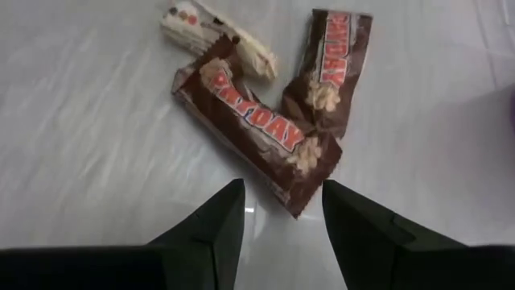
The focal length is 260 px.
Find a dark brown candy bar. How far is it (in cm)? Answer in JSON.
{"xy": [317, 96], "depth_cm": 14.2}
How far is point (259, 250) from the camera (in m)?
0.128
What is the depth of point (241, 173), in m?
0.139
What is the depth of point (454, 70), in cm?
20.2
